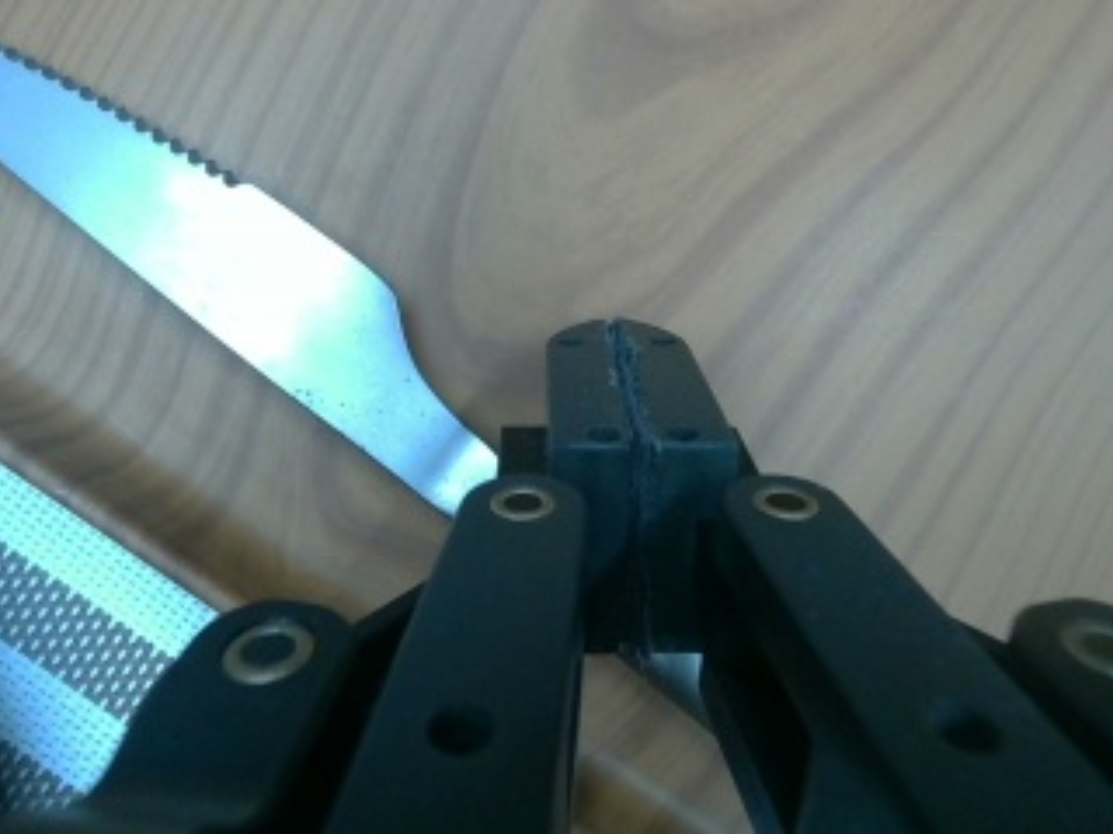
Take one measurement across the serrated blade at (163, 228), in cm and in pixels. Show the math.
Actual size ≈ 1.9 cm
Endpoints: (132, 269), (213, 164)
Size in pixels = √((213 − 132)² + (269 − 164)²) = 133 px
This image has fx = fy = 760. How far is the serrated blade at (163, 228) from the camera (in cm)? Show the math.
Distance from the camera = focal length × actual size / size in pixels = 760 × 1.9 / 133 = 10.9 cm
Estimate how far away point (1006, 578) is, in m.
0.112
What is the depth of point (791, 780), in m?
0.067
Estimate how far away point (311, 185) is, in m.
0.112
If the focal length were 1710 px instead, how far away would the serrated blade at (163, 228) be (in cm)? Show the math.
Distance from the camera = focal length × actual size / size in pixels = 1710 × 1.9 / 133 = 24.4 cm
